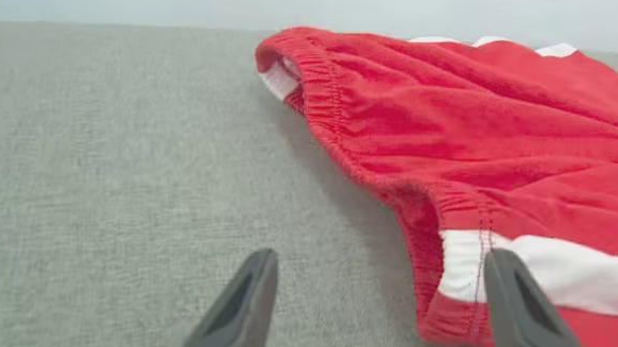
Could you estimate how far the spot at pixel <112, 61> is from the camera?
11.2 inches, roughly.
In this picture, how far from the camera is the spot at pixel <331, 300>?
I'd say 6.9 inches.
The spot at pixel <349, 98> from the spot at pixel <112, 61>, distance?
Roughly 5.3 inches in a straight line.
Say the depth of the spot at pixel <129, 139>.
Around 9.1 inches.
